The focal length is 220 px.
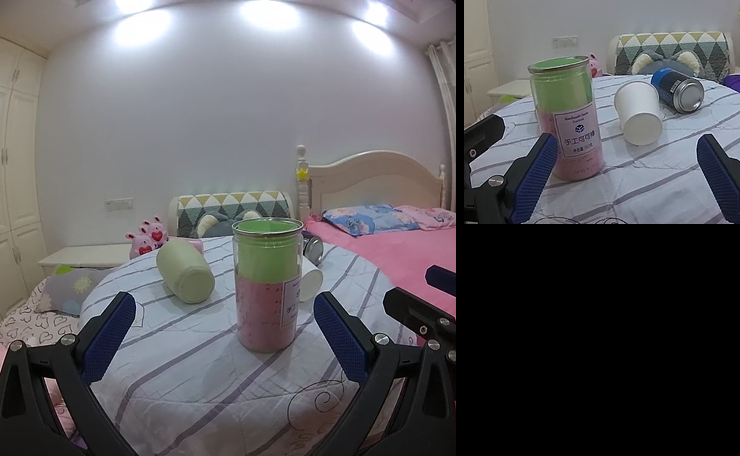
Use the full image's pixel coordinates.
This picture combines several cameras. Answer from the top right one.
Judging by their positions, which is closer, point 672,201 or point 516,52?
point 672,201

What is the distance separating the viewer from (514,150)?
0.306 meters

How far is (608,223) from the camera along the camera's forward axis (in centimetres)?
17.6

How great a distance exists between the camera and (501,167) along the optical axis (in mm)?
265

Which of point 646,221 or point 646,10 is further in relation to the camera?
point 646,10

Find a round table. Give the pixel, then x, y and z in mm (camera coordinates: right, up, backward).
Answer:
(666, 194), at (59, -81, -193)

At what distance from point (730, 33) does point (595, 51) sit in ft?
3.032

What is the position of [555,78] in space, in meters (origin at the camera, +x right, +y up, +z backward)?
(-0.044, 0.030, -0.199)

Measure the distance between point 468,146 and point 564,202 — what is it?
122 mm

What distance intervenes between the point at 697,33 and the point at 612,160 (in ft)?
3.753

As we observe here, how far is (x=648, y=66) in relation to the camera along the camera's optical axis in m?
1.083

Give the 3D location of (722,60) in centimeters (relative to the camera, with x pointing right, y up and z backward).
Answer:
(63.1, 26.1, -100.5)

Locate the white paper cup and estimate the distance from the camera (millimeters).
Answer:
(638, 113), 269 millimeters

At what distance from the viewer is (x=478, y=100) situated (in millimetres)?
1901

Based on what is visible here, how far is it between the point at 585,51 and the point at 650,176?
56.85 inches

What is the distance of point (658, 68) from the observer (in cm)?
104.3

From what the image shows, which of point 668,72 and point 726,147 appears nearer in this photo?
point 726,147

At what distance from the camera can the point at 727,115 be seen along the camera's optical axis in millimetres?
321

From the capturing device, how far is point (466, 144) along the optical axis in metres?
0.113

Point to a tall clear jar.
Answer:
(566, 117)
